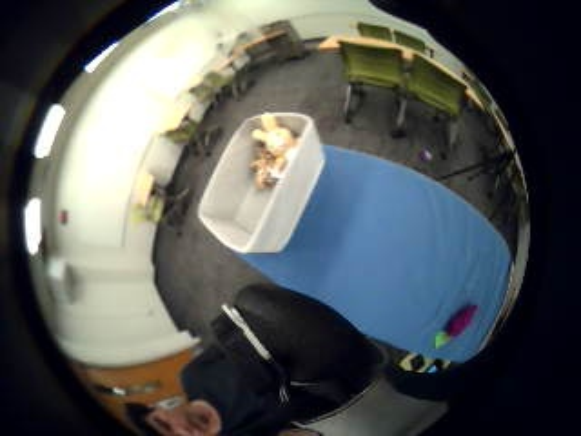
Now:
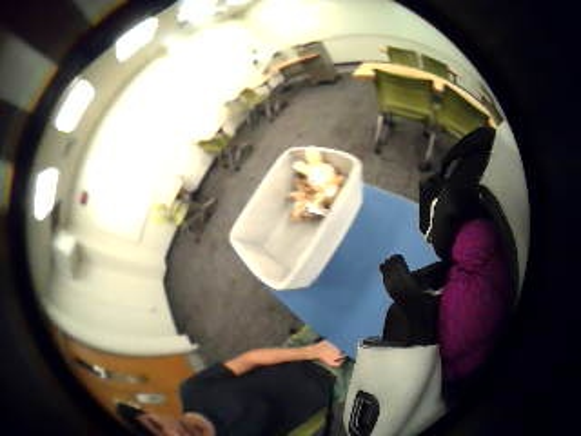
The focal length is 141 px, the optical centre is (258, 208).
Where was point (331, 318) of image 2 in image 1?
[311, 281]
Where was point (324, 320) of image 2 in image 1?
[304, 284]
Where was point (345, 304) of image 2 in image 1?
[323, 264]
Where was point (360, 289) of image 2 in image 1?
[335, 248]
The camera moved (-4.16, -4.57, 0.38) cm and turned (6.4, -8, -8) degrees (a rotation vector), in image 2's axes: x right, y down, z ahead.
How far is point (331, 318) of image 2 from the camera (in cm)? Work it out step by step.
Match in image 1: (311, 281)
Lens distortion: too large to triangulate
Depth ≈ 28.9 cm
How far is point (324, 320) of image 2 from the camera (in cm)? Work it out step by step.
Match in image 1: (304, 284)
Lens distortion: too large to triangulate
Depth ≈ 29.6 cm
